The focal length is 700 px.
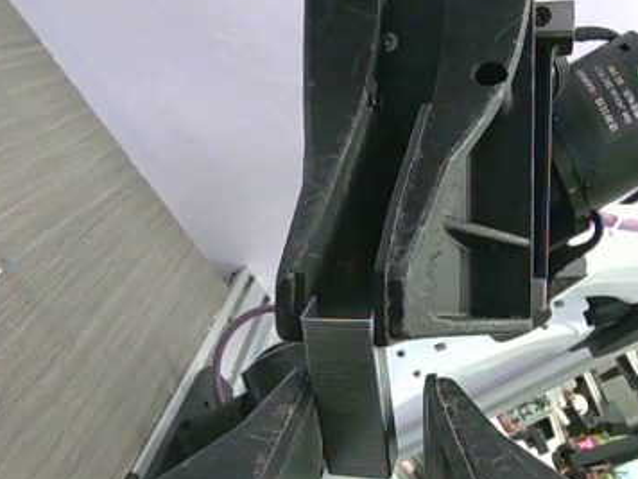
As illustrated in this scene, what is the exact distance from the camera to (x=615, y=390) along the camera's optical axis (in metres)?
0.90

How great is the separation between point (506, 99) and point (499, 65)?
0.02 m

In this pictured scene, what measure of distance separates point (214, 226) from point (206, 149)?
0.09 metres

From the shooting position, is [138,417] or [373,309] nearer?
[373,309]

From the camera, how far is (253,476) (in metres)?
0.09

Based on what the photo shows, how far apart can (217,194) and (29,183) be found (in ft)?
0.82

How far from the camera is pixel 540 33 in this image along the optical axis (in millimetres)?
199

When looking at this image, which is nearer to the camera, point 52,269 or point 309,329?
point 309,329

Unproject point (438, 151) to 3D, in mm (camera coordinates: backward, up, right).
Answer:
(-146, 18, 25)

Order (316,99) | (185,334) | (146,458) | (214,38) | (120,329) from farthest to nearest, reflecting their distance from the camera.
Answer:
(214,38)
(185,334)
(120,329)
(146,458)
(316,99)

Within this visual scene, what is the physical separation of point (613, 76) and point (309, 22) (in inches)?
4.99

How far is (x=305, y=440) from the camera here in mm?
117

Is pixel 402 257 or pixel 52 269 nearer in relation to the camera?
pixel 402 257

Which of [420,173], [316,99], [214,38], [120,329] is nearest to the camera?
[420,173]

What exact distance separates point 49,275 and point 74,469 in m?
0.15

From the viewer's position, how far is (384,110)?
19.1 cm

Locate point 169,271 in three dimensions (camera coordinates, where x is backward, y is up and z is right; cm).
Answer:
(-67.2, -3.1, -13.9)

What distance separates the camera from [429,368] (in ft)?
1.61

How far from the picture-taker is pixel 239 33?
722 mm

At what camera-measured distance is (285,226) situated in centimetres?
79.5

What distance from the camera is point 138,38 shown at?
0.73 metres

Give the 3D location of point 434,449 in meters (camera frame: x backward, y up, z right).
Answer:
(-0.108, -0.033, 0.018)

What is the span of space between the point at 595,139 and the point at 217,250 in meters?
0.60
